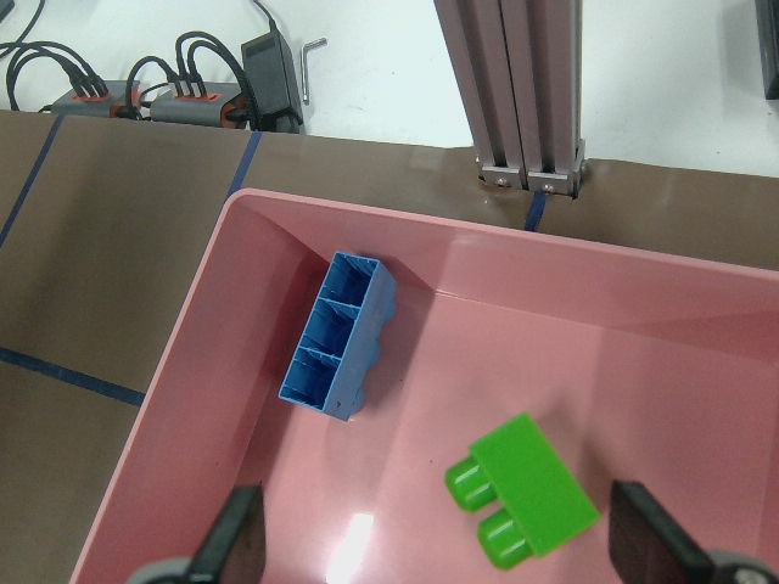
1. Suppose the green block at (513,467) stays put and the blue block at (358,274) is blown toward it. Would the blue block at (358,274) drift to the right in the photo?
Yes
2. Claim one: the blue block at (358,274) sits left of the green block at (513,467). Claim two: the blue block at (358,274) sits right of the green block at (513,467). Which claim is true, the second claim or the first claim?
The first claim
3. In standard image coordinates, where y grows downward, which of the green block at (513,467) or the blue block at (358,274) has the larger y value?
The green block
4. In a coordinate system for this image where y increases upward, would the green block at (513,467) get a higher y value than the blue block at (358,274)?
No
